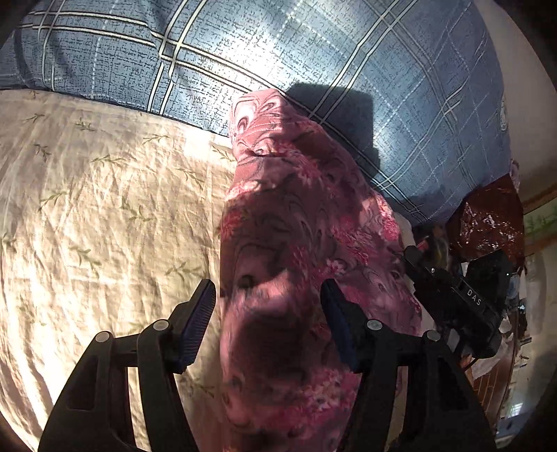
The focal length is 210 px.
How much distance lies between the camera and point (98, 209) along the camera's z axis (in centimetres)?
10.7

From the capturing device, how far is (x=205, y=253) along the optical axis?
0.148 m

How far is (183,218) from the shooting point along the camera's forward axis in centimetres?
14.8

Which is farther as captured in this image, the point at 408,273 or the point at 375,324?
the point at 408,273

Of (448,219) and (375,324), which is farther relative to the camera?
(448,219)

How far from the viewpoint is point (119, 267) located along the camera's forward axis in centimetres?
10.8

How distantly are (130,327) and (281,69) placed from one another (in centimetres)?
23.5

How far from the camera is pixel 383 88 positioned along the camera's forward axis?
0.175 m

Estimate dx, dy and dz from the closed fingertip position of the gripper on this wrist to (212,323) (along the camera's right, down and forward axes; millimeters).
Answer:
(-39, 30, 0)

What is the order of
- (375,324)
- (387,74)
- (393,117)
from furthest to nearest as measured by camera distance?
(393,117) > (387,74) > (375,324)

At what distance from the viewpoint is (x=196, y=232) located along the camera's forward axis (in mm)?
150

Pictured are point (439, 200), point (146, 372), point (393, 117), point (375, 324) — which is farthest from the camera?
point (439, 200)

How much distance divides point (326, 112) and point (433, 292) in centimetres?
21.5

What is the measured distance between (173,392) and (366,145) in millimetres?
294

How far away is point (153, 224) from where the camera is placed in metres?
0.133

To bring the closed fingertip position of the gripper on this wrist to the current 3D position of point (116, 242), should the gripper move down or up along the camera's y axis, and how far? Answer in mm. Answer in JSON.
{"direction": "up", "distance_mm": 25}

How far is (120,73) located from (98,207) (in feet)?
0.434

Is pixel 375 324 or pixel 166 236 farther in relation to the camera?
pixel 166 236

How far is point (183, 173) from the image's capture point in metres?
0.157

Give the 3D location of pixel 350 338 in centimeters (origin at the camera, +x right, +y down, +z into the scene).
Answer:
(3.0, 4.2, 7.0)

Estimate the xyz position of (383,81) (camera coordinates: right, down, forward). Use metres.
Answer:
(0.124, -0.159, 0.168)

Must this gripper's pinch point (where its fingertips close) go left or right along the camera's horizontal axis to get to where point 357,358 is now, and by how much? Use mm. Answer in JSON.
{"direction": "right", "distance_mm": 31}

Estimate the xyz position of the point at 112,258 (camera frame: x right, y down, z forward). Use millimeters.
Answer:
(-99, 20, 107)

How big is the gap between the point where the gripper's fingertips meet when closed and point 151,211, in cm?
9.5

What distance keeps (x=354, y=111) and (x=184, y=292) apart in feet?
0.792

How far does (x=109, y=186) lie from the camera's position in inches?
4.64

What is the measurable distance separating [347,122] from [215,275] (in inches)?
8.37
